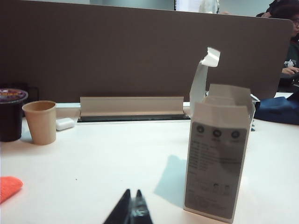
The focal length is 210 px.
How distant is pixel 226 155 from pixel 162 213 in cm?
14.4

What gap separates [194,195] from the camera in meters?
0.326

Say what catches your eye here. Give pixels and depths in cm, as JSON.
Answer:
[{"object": "orange cloth", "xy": [9, 187], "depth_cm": 35.9}, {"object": "dark cup", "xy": [10, 114], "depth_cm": 49.6}]

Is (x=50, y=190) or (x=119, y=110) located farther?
(x=119, y=110)

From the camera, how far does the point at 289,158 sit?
53.0 centimetres

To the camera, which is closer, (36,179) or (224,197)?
(224,197)

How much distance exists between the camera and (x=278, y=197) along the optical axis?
1.292 ft

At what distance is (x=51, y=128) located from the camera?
20.60 inches

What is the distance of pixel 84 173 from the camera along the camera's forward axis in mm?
428

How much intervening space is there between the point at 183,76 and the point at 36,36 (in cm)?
50.4

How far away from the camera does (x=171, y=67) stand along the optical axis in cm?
77.9

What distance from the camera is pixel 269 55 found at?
2.736ft

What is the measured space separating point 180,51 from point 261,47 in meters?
0.318

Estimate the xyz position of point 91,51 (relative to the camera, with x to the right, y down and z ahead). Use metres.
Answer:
(-0.207, -0.203, 0.707)

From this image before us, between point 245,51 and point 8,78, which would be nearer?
point 8,78

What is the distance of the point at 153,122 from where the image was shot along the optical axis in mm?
694

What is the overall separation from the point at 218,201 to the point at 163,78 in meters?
0.539

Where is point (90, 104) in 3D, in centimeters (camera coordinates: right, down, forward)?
(-21.8, -2.9, 73.8)
